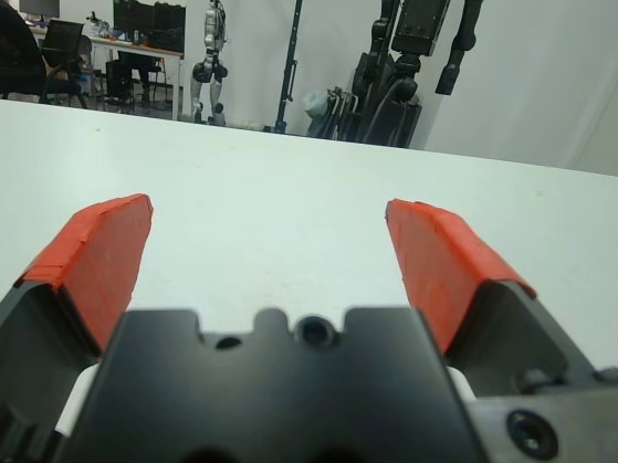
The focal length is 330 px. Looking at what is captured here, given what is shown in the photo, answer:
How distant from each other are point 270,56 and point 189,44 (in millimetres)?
731

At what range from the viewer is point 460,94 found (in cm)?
275.7

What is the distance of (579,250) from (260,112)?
3140mm

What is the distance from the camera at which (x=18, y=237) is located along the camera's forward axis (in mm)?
191

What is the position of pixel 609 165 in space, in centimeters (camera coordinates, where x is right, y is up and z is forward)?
(222.7, 49.2, 269.1)

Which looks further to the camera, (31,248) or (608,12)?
(608,12)

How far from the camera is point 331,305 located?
8.02 inches

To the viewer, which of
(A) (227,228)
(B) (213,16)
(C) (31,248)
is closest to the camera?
(C) (31,248)

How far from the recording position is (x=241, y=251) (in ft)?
0.78

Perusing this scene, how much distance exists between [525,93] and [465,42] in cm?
113.1

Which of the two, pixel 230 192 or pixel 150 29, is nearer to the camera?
pixel 230 192

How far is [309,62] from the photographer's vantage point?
3.07m

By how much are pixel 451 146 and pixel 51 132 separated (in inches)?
117.81

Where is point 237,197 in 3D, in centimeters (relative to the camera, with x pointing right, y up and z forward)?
(-7.3, 3.5, 33.4)

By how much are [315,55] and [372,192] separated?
9.935 ft

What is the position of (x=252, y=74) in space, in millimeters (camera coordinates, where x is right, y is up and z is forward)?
(-525, 1458, 3072)

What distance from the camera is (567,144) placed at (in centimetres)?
291.1

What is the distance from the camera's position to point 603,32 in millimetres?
2579

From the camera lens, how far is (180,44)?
9.011 ft

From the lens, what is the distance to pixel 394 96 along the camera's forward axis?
228.7 cm

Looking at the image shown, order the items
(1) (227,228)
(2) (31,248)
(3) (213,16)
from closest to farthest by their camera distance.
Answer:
(2) (31,248), (1) (227,228), (3) (213,16)

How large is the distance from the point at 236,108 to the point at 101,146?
3.03 metres
